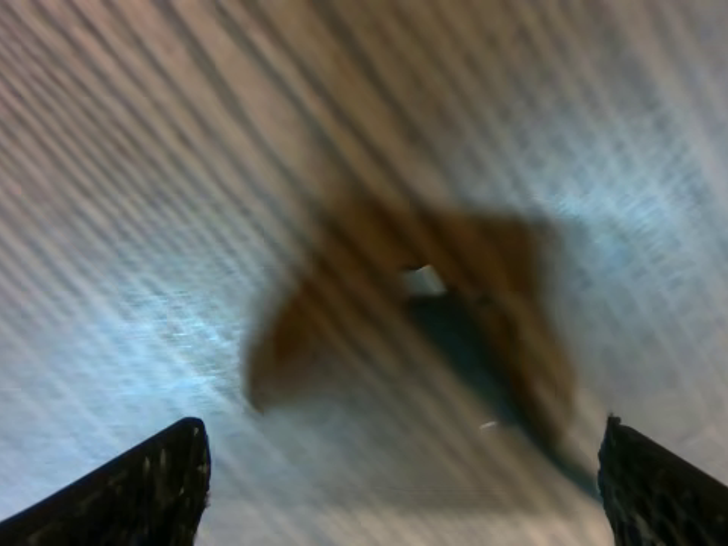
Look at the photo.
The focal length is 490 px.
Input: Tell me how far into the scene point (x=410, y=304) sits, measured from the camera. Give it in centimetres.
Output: Depth: 10.2 centimetres.
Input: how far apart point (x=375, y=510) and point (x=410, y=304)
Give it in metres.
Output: Straight line: 0.054 metres.
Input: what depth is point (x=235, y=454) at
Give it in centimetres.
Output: 11.7 centimetres or so.
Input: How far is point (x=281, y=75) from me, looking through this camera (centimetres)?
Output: It's about 9.2 centimetres away.
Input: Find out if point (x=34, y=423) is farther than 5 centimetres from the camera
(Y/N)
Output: Y
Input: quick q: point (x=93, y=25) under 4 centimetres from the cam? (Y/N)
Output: N
